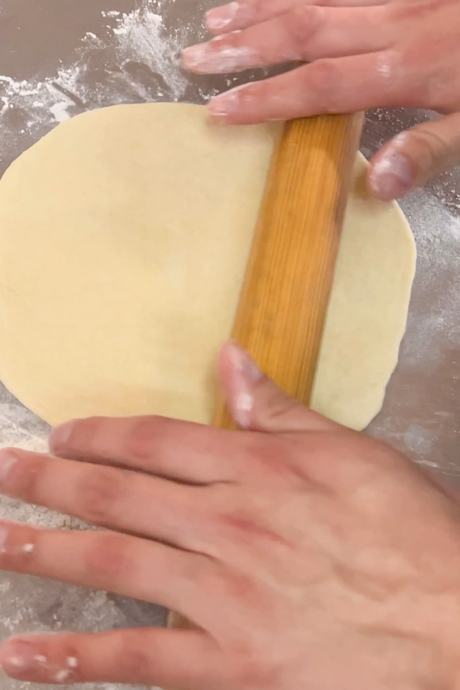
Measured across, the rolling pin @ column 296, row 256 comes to 34 mm.
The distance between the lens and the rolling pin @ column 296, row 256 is 344 mm.
